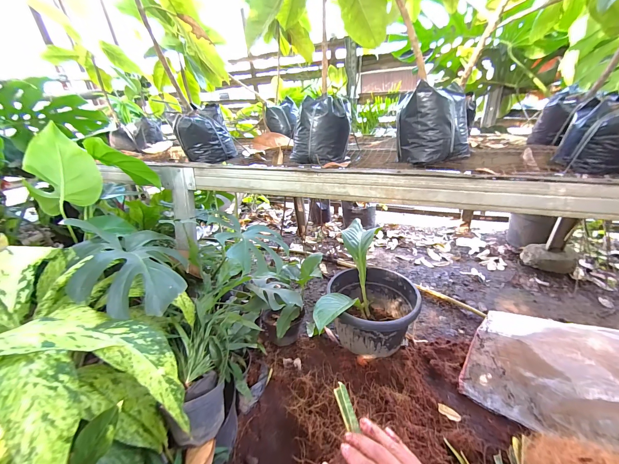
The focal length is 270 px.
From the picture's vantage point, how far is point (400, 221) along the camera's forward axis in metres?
2.071

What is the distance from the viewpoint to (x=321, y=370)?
0.948 m

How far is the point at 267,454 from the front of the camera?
74.6 cm

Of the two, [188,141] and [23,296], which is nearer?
[23,296]

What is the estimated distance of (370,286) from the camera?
115.4 centimetres

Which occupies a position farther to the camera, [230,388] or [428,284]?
[428,284]

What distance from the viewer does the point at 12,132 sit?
1.221 m

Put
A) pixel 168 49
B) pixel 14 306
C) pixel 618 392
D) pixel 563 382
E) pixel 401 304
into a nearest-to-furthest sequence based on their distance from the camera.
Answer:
1. pixel 14 306
2. pixel 618 392
3. pixel 563 382
4. pixel 401 304
5. pixel 168 49

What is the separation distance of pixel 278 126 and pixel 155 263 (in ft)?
3.087

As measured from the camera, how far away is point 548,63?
135.6cm

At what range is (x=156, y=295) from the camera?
1.982ft

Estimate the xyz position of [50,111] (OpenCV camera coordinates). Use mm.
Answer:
(-1342, -627, 1393)

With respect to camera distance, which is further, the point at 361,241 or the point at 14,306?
the point at 361,241

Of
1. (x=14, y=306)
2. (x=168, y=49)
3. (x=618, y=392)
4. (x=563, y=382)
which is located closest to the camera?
(x=14, y=306)

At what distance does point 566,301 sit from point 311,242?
1351 mm

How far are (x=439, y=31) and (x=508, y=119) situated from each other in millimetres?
686

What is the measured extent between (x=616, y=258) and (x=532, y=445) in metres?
1.451

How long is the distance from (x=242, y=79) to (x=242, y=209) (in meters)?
1.021

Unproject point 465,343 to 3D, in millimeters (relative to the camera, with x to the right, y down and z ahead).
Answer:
(605, 433, 1044)

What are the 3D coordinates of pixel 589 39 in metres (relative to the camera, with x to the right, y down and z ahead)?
(1.085, -0.747, 1.040)

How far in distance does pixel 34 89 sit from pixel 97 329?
4.549 feet

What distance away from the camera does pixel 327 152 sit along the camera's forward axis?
0.848m

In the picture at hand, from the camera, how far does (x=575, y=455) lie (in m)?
0.579
